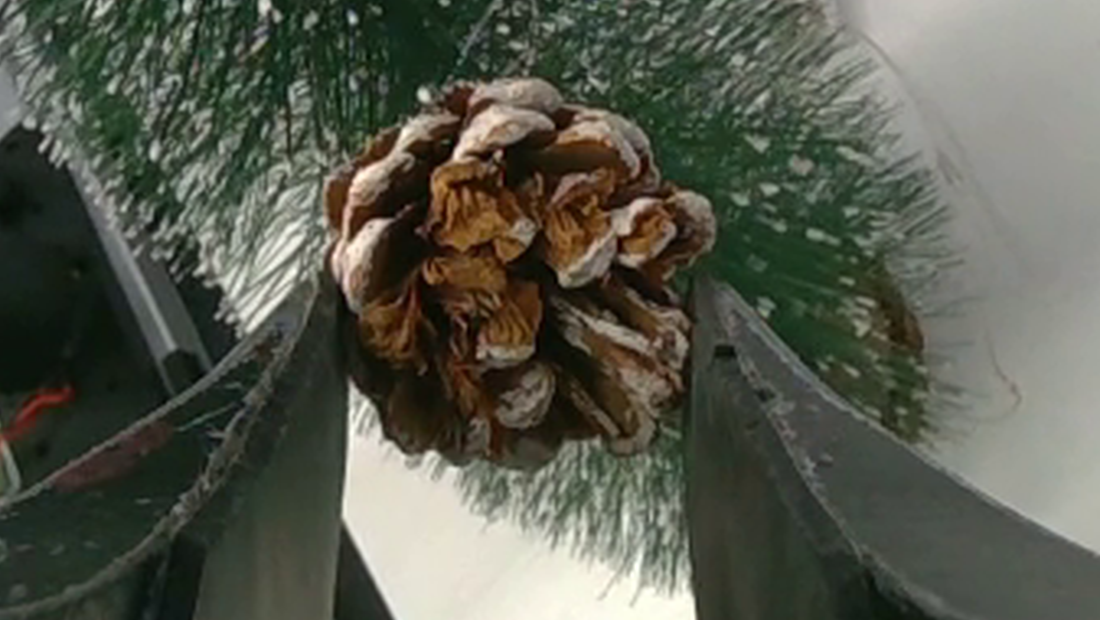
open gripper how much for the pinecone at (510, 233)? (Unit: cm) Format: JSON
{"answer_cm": 3.7}

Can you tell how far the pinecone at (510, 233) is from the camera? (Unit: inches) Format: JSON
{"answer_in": 5.0}

